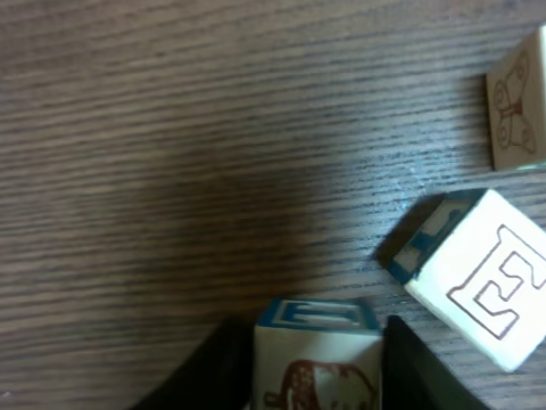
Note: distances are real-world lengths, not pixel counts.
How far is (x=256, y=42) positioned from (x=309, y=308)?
8.5 cm

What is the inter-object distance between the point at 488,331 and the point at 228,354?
0.058 m

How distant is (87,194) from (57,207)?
11 millimetres

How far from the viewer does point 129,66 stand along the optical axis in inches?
4.99

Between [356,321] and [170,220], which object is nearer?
[356,321]

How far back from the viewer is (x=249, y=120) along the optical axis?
120 mm

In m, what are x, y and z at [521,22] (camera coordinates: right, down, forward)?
(0.078, -0.057, 0.108)

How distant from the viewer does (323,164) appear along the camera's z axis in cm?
11.6

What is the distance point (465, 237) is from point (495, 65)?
55 mm

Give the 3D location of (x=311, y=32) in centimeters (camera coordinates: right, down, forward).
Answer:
(1.2, -5.5, 11.8)

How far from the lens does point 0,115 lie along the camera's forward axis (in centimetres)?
13.3

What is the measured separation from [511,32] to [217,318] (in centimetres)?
12.9

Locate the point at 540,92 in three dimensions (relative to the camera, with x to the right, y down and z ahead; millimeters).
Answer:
(62, -26, 79)

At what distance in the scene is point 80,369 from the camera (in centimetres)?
12.6

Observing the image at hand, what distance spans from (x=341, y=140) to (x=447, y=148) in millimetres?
33

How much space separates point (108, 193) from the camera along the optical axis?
0.126 metres

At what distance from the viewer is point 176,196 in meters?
0.123

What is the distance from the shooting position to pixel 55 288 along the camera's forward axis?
0.421ft

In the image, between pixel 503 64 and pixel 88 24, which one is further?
pixel 88 24

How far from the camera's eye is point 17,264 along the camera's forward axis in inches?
5.14
